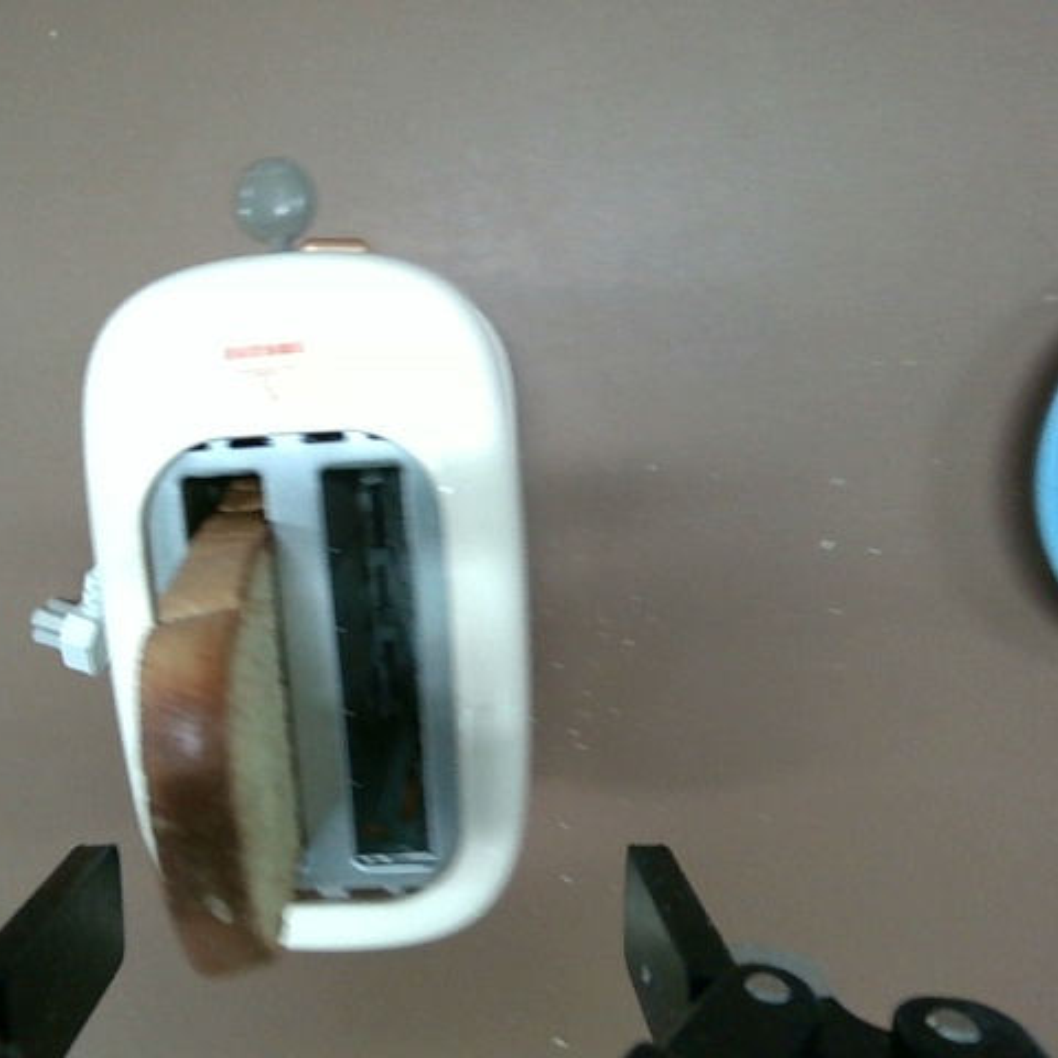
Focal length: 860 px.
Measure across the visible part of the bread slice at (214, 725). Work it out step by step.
True size ≈ 11.1 cm
Opposite edges: (199, 530), (233, 972)
Size in pixels = sqrt((233 - 199)^2 + (972 - 530)^2) = 443 px
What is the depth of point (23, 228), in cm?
39.1
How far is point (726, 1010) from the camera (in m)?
0.100
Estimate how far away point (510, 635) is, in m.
0.254
